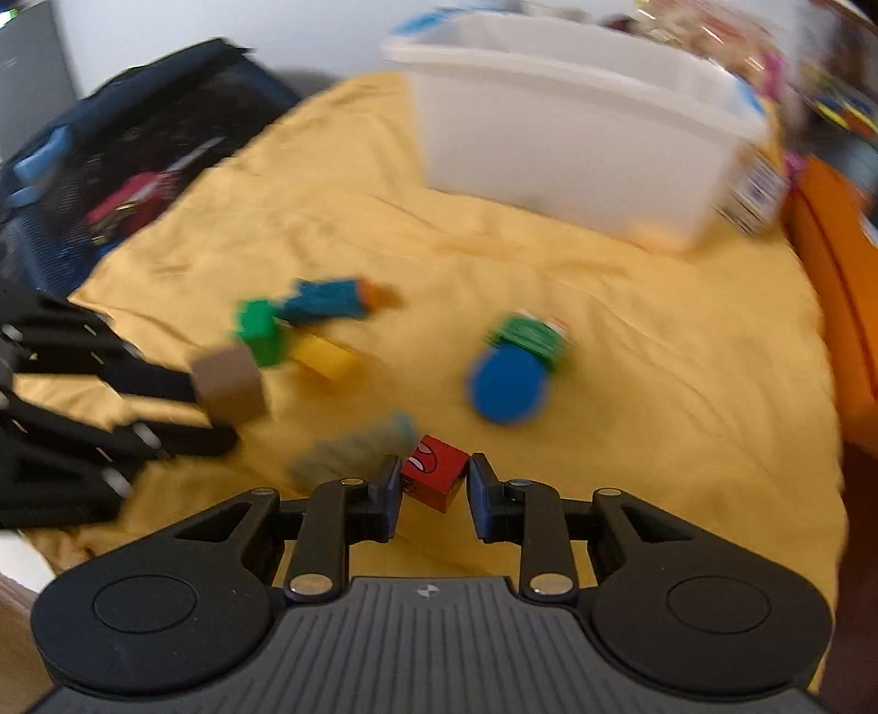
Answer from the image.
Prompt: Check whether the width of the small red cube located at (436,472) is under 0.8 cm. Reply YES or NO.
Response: NO

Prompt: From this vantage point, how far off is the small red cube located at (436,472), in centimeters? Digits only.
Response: 13.8

